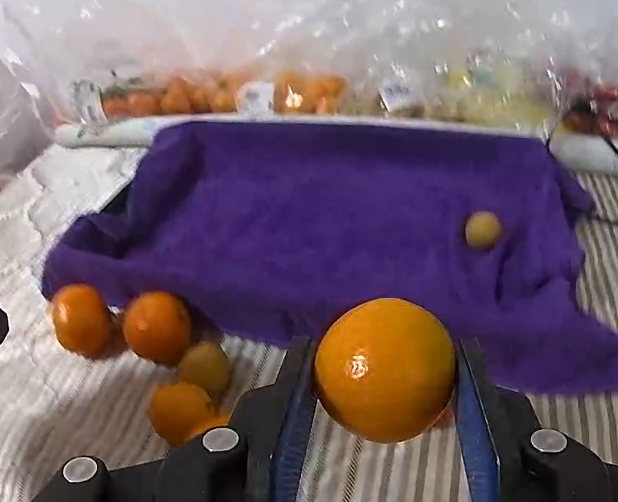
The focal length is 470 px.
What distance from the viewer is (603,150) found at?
0.343 m

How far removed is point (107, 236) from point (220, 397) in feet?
0.542

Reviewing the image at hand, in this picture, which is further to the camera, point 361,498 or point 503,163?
point 503,163

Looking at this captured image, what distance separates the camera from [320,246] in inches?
12.97

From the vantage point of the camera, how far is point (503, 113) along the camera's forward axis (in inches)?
14.24

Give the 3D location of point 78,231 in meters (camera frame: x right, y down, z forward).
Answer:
(-0.175, -0.013, 0.328)

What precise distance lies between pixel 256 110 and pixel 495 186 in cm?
27.2

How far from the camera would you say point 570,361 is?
20.3 centimetres

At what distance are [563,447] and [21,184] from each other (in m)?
0.607

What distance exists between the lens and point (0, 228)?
17.14 inches

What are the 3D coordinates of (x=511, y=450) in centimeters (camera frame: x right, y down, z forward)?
(3.4, 3.6, 7.2)

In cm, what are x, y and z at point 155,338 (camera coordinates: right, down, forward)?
(-8.8, 5.0, 25.6)

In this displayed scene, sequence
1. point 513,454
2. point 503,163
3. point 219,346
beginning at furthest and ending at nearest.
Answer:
point 503,163, point 219,346, point 513,454

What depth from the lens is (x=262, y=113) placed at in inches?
19.21

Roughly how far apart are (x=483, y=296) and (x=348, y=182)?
0.166 metres

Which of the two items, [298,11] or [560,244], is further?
[298,11]

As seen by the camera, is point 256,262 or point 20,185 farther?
point 20,185

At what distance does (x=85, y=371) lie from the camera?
0.273 meters

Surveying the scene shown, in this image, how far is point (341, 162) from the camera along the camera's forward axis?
40.5 centimetres

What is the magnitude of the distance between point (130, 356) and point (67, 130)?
396 mm

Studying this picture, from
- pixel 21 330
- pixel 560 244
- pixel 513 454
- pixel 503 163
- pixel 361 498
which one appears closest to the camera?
pixel 513 454

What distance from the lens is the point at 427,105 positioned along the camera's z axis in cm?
40.3

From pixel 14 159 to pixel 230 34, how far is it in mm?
389
